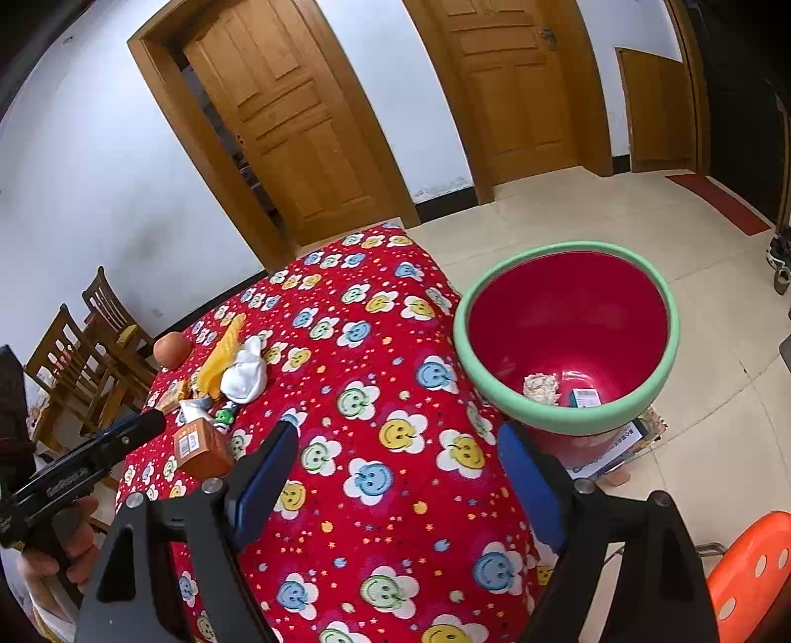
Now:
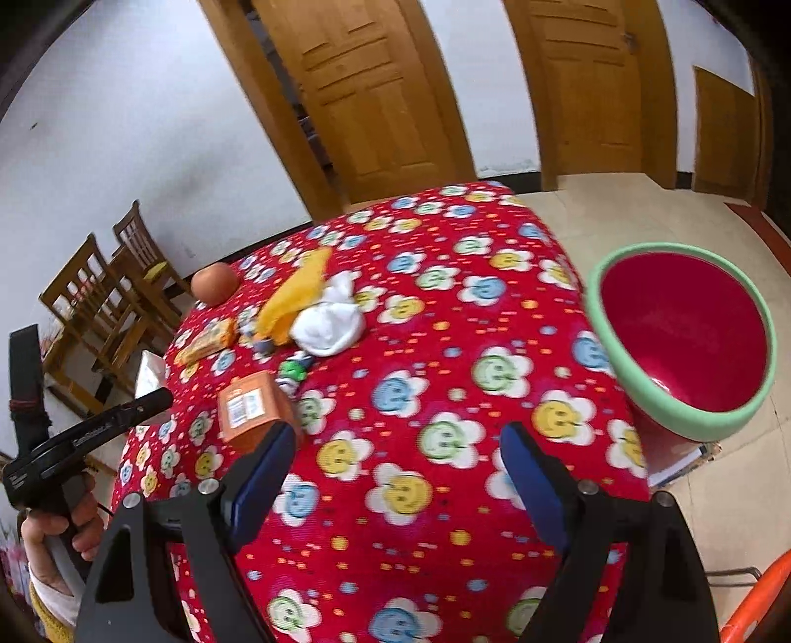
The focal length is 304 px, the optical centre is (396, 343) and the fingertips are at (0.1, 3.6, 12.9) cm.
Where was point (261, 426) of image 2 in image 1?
[199, 456]
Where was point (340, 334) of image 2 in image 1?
[251, 386]
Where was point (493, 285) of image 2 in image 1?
[362, 329]
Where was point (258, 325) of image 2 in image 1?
[199, 385]
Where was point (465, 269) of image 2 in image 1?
[345, 317]
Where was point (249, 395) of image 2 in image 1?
[191, 435]
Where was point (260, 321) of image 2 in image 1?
[199, 382]
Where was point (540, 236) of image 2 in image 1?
[411, 273]
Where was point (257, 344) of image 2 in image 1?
[202, 399]
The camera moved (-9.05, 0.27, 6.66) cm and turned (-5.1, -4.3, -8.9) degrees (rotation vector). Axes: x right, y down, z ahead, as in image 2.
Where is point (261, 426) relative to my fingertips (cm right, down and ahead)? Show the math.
Same point in image 1: (199, 456)
Lens distortion: too large to triangulate
Estimated depth ≈ 17.2 cm
Right of the camera ≈ -8.4 cm
Down from the camera ≈ 5.2 cm
From the fingertips = (right, down, depth) - fingertips = (-8.4, 5.2, 17.2) - (0.1, 3.6, 12.9) = (-8.5, 1.6, 4.3) cm
Between the fingers? no
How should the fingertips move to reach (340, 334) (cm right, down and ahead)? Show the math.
Same point in image 1: (251, 386)
Lens distortion: too large to triangulate
Estimated depth ≈ 24.4 cm
Right of the camera = (x - centre x) · depth / focal length = (340 - 396) · 24.4 / 304 = -4.5 cm
Down from the camera = (y - centre y) · depth / focal length = (334 - 343) · 24.4 / 304 = -0.7 cm
From the fingertips = (right, down, depth) - fingertips = (-4.5, -0.7, 24.4) - (0.1, 3.6, 12.9) = (-4.6, -4.3, 11.5) cm
Between the fingers? no
